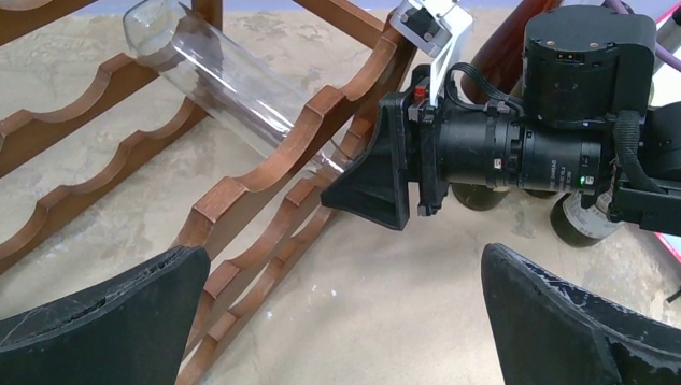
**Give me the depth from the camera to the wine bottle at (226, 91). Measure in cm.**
Roughly 39.1 cm.

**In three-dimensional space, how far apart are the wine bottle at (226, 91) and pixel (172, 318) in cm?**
Roughly 29.4 cm.

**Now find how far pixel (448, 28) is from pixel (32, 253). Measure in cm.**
Roughly 43.7 cm.

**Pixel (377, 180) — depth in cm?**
Roughly 34.3 cm.

